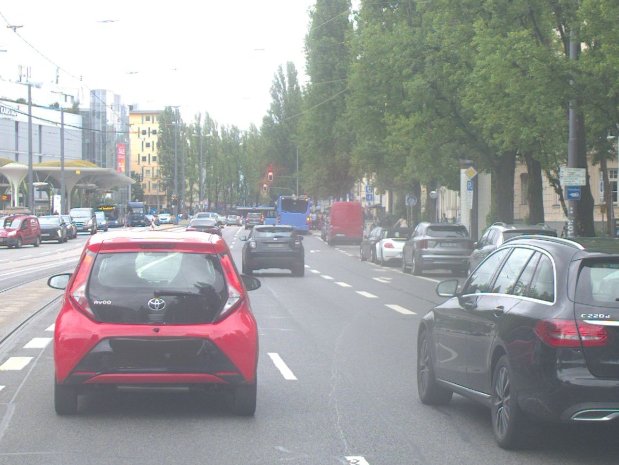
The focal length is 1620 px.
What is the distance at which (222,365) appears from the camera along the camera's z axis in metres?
12.1

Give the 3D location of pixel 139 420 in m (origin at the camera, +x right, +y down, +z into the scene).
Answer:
(-1.32, 1.45, 12.54)

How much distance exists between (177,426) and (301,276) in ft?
117

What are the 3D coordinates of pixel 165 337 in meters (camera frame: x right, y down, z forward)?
(-1.07, 0.78, 12.01)

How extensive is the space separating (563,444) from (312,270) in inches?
1464

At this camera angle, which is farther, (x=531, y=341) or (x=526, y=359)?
(x=526, y=359)

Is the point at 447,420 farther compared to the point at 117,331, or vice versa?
the point at 447,420

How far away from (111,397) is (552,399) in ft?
12.5

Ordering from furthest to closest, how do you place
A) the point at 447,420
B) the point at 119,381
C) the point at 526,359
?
the point at 447,420 → the point at 119,381 → the point at 526,359

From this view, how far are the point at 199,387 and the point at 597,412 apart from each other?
132 inches

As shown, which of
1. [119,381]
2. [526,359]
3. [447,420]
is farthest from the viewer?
[447,420]

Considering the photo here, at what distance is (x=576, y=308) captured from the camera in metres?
9.95

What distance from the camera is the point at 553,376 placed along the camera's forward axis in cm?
1007

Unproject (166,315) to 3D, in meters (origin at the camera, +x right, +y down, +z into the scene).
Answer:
(-1.07, 0.61, 12.01)

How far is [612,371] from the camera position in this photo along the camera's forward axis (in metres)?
9.74

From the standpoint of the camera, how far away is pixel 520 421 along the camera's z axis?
1083cm

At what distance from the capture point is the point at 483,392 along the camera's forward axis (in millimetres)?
12260

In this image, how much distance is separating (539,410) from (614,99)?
3724cm

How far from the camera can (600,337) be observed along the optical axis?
32.6ft

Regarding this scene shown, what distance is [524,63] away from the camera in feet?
155

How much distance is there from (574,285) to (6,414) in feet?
16.6

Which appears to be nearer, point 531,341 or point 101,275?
point 531,341

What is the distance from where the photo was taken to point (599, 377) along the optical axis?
32.0 ft
